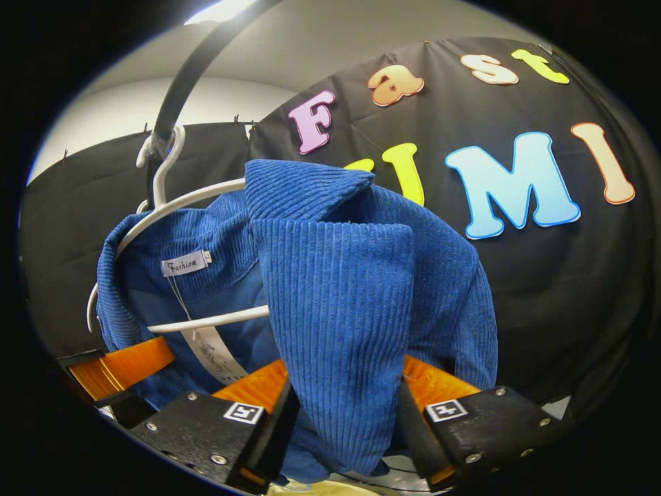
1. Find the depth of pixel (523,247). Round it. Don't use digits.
forty-five centimetres
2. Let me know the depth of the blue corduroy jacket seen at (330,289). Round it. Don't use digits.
nine centimetres
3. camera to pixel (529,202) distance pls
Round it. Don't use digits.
forty-two centimetres
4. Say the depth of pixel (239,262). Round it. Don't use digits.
seventeen centimetres
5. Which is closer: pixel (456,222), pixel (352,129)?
pixel (456,222)
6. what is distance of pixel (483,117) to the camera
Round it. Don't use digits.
forty-five centimetres
